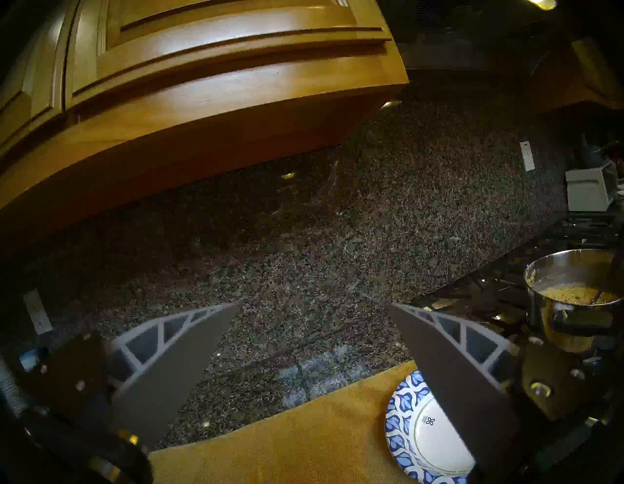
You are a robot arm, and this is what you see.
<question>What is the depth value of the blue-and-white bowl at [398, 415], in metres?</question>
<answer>0.28 m</answer>
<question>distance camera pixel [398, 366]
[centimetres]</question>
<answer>42 cm</answer>
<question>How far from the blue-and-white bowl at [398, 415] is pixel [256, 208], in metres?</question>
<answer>0.46 m</answer>
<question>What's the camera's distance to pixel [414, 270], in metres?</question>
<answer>0.65 m</answer>
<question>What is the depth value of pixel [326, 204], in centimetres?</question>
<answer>58 cm</answer>
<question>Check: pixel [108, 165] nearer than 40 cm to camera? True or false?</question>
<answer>True</answer>
